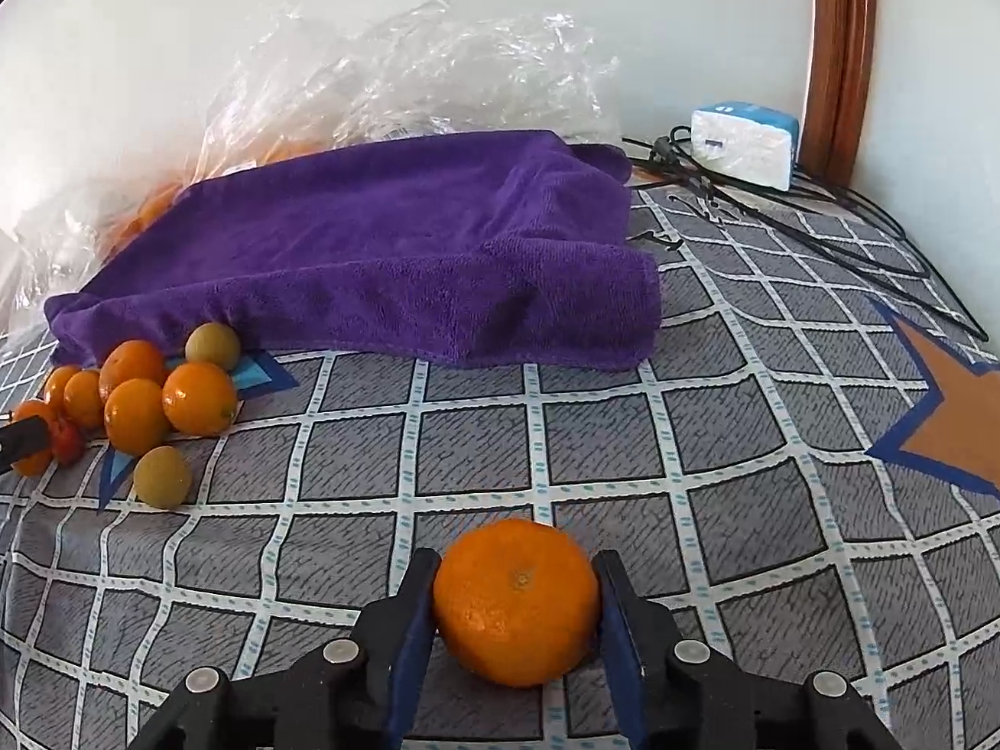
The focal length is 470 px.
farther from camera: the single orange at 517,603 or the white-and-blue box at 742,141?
The white-and-blue box is the more distant one.
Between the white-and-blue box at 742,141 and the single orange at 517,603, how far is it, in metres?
Around 0.391 metres.
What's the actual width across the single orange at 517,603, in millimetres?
Around 37 millimetres, I'd say.
